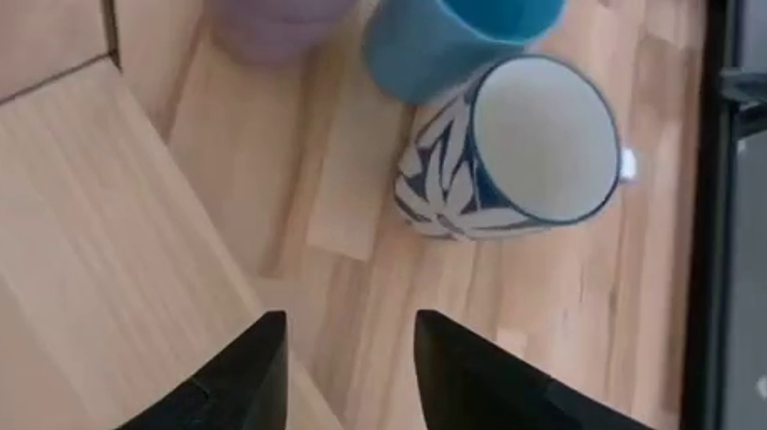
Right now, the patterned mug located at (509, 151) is 18.4 cm from the gripper tips.
